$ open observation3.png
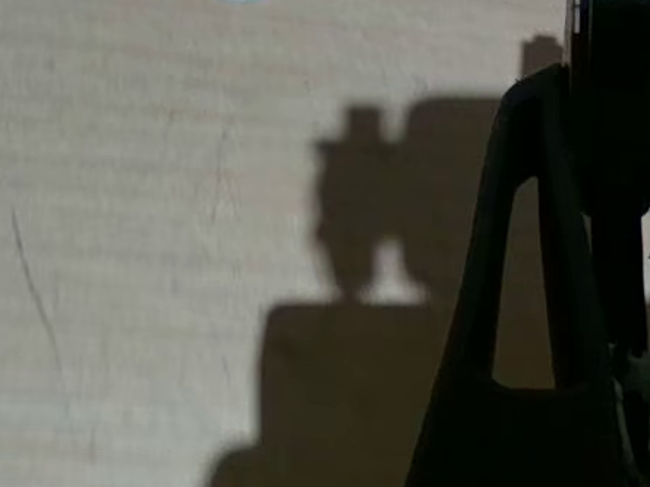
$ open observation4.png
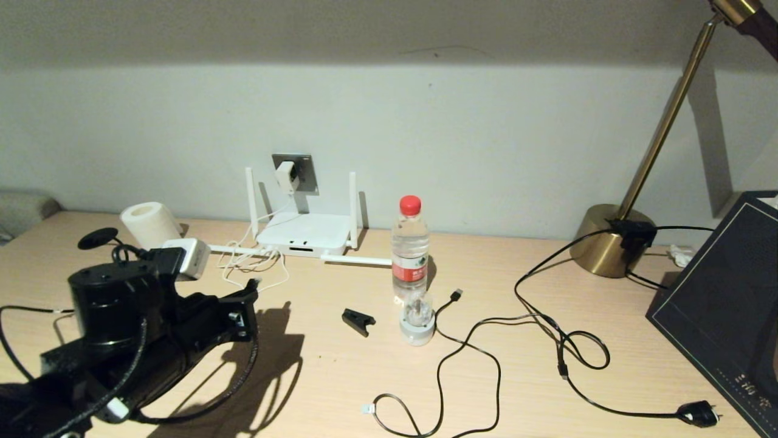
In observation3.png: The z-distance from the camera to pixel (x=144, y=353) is 9.4 in.
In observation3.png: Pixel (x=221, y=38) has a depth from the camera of 10.1 in.
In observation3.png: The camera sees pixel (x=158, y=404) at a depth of 9.3 in.
